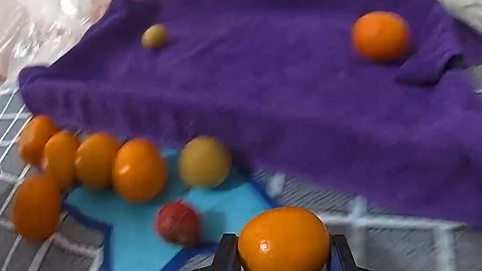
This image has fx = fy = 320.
farther from viewpoint the smaller orange near [379, 34] vs the yellow-green fruit near [204, 164]:
the smaller orange
breadth of the yellow-green fruit near [204, 164]:
28mm
